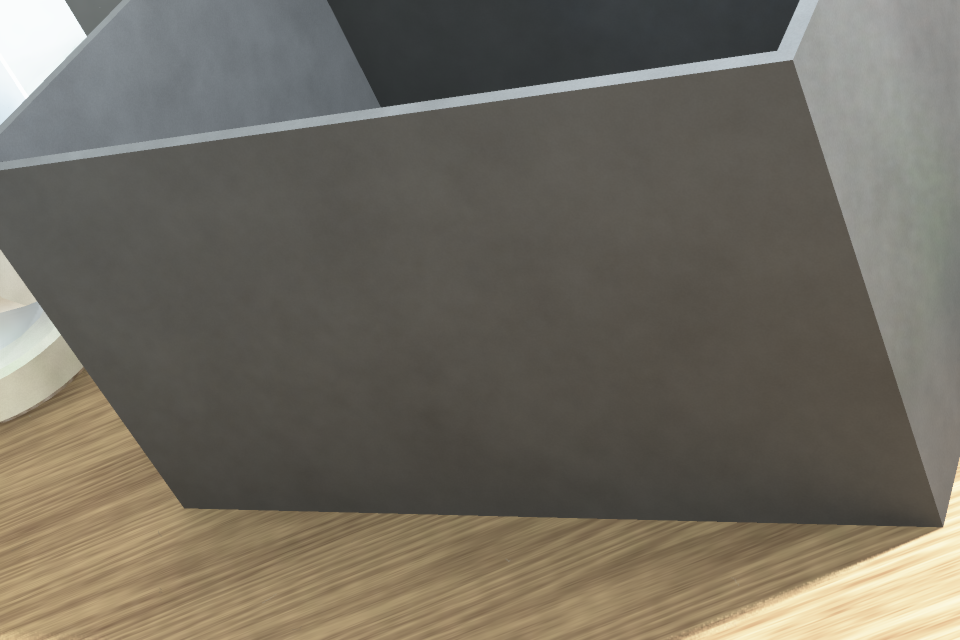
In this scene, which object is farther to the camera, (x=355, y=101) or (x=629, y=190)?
(x=355, y=101)

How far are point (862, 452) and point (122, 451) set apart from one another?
45.7 cm

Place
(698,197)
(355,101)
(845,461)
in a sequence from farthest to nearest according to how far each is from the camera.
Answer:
(355,101), (845,461), (698,197)

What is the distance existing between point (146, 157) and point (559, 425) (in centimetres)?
20.6

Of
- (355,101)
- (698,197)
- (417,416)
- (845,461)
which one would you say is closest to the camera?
(698,197)

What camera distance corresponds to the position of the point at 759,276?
562 millimetres

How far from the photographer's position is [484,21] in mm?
907

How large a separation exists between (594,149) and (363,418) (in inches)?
8.40

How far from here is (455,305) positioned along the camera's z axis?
634mm

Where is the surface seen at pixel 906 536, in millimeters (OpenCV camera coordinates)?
(169, 86, 618)

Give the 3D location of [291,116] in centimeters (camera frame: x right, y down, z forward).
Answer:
(-11.0, -11.8, 90.7)

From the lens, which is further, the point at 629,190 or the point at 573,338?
the point at 573,338

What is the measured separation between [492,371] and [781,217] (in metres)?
0.162

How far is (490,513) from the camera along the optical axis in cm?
72.4

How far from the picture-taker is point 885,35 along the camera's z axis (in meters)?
0.579

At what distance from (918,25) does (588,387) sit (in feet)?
0.639

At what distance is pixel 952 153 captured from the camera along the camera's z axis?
65.1cm

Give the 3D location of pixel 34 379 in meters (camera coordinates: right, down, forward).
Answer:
(-0.274, 0.037, 0.958)

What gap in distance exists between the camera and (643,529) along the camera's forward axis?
0.679 m

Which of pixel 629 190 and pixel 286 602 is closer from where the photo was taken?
pixel 629 190

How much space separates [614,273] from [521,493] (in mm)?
154

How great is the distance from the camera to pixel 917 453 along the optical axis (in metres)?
0.592

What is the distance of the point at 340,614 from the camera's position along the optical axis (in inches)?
28.08
